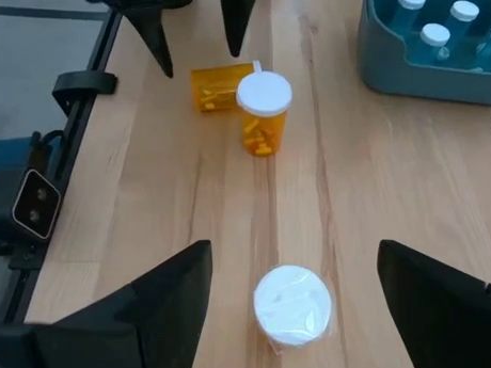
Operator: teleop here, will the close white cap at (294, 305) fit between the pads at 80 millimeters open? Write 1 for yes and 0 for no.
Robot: 1
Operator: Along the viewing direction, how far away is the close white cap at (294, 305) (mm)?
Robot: roughly 198 millimeters
